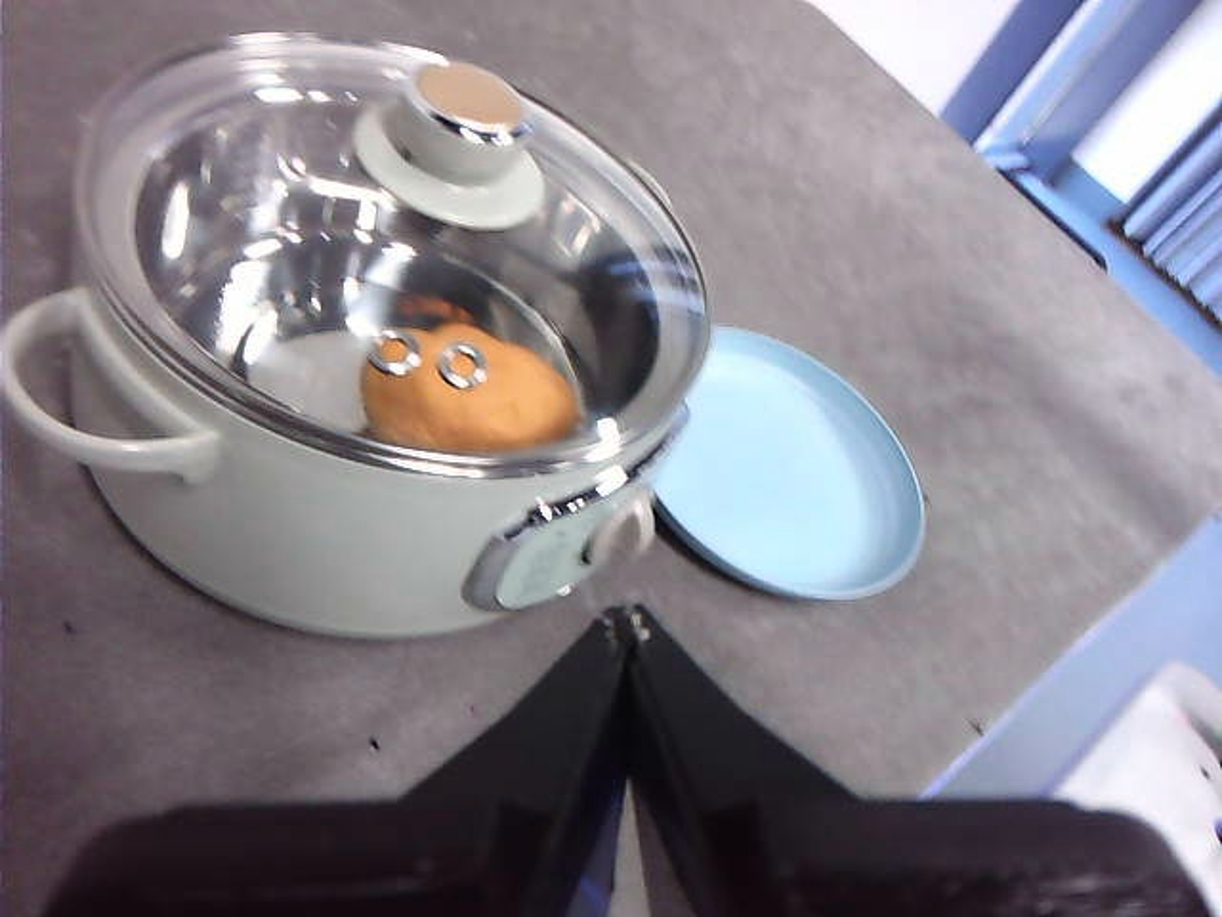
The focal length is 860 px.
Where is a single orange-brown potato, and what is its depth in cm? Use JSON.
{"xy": [468, 394], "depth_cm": 34.3}
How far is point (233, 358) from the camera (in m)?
0.379
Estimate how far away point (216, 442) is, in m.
0.270
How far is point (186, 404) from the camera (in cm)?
26.5
